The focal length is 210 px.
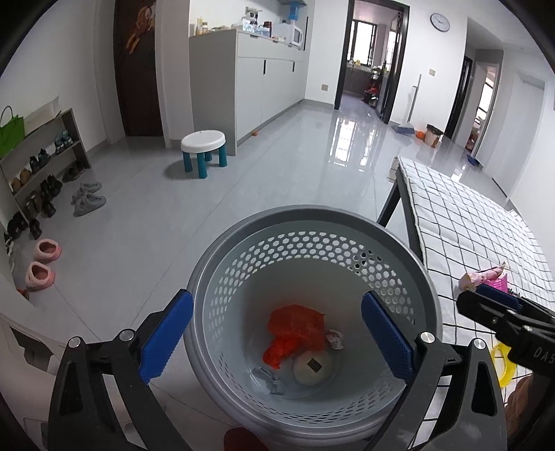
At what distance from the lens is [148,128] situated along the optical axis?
1.588 meters

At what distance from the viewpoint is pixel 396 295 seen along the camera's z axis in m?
0.242

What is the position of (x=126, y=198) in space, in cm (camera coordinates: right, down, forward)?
(-86.4, -19.2, 98.1)

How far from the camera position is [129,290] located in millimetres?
627

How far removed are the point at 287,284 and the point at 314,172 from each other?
3.482 ft

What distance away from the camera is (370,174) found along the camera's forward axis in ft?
4.465

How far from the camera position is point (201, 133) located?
1115 mm

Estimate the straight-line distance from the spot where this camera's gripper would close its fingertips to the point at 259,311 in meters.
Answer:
0.239

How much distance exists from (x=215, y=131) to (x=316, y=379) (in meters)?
1.283

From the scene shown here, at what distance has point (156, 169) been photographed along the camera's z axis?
3.943ft

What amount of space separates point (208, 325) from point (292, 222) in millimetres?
162

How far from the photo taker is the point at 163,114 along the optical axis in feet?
4.018

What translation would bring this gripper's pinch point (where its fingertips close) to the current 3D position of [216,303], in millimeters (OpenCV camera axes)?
(-69, 46, 96)

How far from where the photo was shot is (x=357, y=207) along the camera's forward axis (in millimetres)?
1081

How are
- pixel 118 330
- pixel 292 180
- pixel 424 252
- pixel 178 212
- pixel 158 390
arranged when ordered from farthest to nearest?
pixel 292 180, pixel 178 212, pixel 118 330, pixel 158 390, pixel 424 252

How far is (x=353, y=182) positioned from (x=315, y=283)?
1.072m

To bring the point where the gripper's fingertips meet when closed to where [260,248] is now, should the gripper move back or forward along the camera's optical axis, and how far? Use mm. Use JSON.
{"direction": "forward", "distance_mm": 147}

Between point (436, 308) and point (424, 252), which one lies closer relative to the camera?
point (436, 308)

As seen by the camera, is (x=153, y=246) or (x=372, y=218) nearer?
(x=153, y=246)

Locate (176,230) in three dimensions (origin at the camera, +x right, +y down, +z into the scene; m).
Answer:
(-0.443, -0.009, 0.853)

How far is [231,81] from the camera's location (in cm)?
98.1

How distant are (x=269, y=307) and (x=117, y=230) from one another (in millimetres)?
897

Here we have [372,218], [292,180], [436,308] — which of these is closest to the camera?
[436,308]

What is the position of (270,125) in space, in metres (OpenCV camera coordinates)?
(-0.067, -1.010, 1.835)

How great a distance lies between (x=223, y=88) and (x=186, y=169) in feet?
1.791

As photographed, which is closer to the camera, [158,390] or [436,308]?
[436,308]

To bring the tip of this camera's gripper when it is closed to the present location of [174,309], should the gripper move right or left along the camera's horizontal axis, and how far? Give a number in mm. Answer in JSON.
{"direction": "left", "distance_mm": 48}
